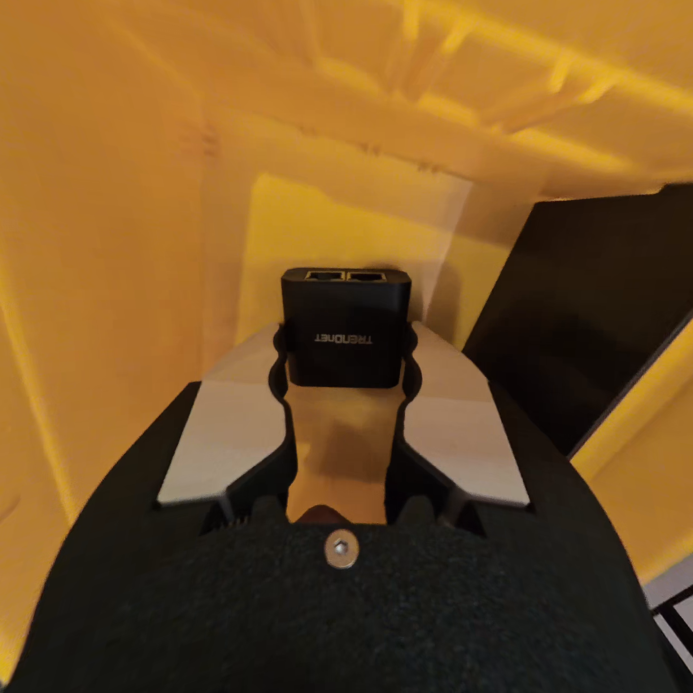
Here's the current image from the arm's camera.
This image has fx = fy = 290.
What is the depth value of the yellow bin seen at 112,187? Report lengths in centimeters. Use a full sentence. Looking through the camera, the yellow bin seen at 112,187 is about 7.3cm away.
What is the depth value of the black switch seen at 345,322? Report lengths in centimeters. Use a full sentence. Looking through the camera, the black switch seen at 345,322 is about 12.2cm away.
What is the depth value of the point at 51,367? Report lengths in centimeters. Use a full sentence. Looking through the camera, the point at 51,367 is about 6.9cm away.
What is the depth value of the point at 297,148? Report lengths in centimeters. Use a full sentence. Looking through the camera, the point at 297,148 is about 10.9cm away.
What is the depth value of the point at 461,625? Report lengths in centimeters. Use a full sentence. Looking through the camera, the point at 461,625 is about 4.1cm away.
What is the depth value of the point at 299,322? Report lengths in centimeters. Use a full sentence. Looking through the camera, the point at 299,322 is about 12.3cm away.
